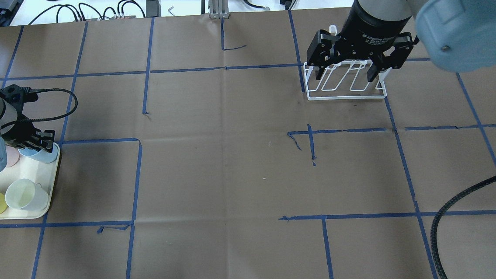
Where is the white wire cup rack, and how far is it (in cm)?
(345, 80), 93.7 cm
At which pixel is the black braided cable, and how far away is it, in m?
(491, 179), 0.335 m
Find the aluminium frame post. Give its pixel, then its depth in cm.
(218, 8), 102.9 cm
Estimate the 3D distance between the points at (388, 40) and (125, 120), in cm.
72.5
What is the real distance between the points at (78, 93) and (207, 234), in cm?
61.1
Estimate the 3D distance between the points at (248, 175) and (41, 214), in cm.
56.4
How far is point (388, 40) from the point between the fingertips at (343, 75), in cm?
14.1
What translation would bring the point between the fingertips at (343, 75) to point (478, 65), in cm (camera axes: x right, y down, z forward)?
0.3, 5.2, -28.6
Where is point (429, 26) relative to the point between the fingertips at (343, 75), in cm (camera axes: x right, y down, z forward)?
-4.6, 2.0, -29.3
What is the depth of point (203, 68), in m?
0.99
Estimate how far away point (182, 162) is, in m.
0.86
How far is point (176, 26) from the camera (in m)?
1.07
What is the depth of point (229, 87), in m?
0.95
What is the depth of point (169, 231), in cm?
78.1
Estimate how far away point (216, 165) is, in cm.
84.8
